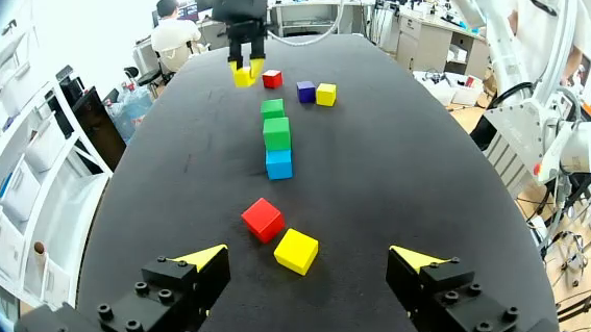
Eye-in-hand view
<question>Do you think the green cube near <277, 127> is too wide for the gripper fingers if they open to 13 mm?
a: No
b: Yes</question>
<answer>b</answer>
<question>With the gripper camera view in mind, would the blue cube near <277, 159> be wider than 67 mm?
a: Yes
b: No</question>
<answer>b</answer>
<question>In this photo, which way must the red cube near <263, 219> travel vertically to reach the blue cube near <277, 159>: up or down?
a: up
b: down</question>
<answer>a</answer>
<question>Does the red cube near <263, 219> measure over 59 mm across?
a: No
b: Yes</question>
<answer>a</answer>
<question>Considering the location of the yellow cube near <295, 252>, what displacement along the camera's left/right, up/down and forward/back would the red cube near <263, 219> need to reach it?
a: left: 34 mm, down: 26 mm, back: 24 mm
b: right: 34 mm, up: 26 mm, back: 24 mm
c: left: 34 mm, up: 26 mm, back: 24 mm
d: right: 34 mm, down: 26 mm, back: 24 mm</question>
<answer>d</answer>
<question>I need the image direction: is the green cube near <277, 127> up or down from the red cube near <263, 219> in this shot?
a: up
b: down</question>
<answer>a</answer>
